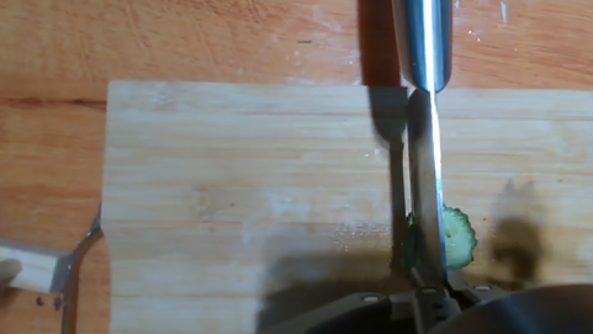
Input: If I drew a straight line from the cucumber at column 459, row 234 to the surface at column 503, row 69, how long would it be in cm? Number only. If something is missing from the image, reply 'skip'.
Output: 10.1
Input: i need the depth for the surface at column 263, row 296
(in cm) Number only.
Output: 29.1
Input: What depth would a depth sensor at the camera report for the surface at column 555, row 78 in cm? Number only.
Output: 30.2
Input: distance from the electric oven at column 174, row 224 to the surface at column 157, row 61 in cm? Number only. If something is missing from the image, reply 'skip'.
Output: skip
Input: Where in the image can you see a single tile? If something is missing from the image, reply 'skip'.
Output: skip
